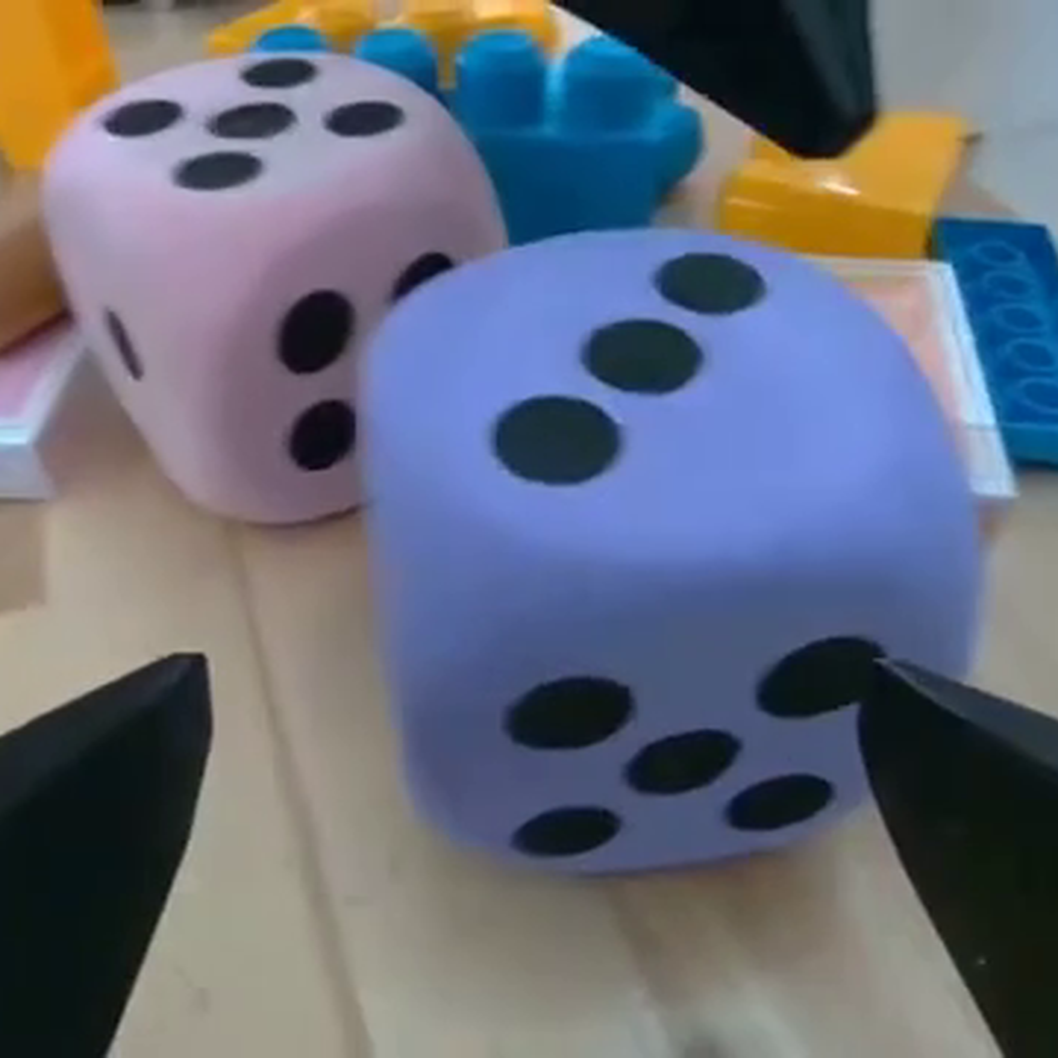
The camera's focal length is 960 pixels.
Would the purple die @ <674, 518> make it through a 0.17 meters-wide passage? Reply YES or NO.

YES

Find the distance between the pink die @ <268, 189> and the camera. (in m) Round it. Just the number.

0.17

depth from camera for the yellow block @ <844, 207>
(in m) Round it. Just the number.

0.26

